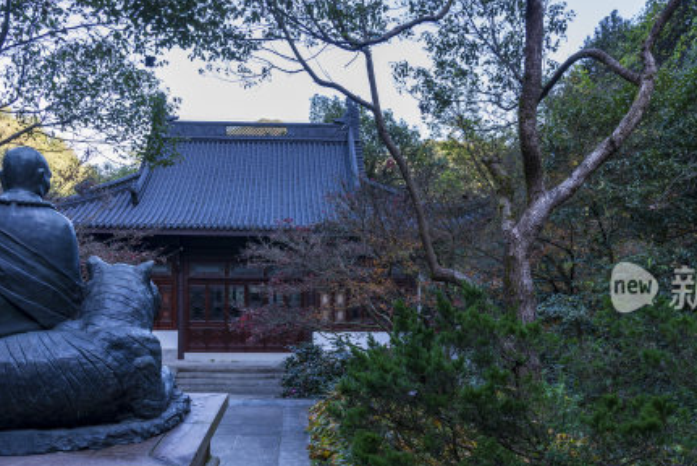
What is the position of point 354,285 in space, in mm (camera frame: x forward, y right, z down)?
(8406, 78, 788)

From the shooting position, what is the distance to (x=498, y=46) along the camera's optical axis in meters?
7.17

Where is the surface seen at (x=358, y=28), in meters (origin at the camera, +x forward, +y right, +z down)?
(6.24, 0.08, -2.07)

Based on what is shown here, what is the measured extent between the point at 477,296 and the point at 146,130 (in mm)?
5829

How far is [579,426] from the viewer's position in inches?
86.6

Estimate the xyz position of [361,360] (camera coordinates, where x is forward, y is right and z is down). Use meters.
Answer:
(2.97, 0.06, 0.66)

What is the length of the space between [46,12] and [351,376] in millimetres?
5242

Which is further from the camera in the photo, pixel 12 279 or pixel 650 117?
pixel 650 117

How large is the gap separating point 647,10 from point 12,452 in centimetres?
1659

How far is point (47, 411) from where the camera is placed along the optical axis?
2811 millimetres

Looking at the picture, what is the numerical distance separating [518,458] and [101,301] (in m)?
2.33

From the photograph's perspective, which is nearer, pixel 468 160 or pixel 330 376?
pixel 330 376

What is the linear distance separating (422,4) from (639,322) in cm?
467

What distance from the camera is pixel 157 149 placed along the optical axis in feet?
22.8

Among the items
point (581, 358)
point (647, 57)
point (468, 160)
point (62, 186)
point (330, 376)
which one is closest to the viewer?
point (581, 358)

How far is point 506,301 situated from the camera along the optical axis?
230 inches

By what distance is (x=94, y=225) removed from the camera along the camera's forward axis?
37.3 feet

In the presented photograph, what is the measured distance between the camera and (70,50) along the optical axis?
6.60 meters

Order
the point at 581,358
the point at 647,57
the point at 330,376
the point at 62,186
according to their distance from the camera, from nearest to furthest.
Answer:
the point at 581,358 → the point at 647,57 → the point at 330,376 → the point at 62,186

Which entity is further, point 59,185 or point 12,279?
point 59,185

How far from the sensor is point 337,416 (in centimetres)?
282

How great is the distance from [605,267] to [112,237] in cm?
911

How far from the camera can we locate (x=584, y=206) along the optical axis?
33.0 ft
